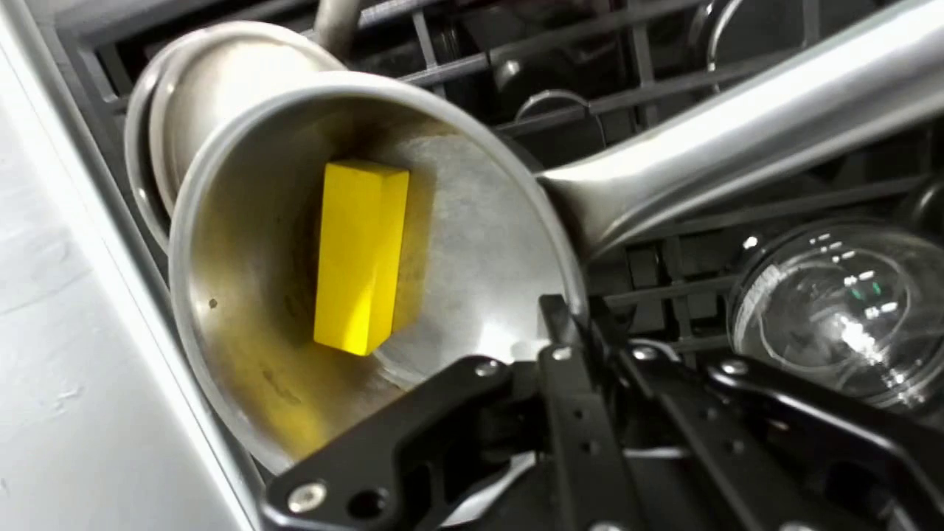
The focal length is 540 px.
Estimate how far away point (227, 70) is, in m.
0.33
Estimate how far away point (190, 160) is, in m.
0.36
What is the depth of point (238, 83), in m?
0.33
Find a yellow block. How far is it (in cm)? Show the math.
Location: (358, 258)
Edge pixels: (349, 352), (368, 164)
Size in pixels = √((368 - 349)² + (352 - 164)²) = 189 px
Actual size ≈ 8.2 cm
Distance = focal length × actual size / size in pixels = 540 × 8.2 / 189 = 23.4 cm
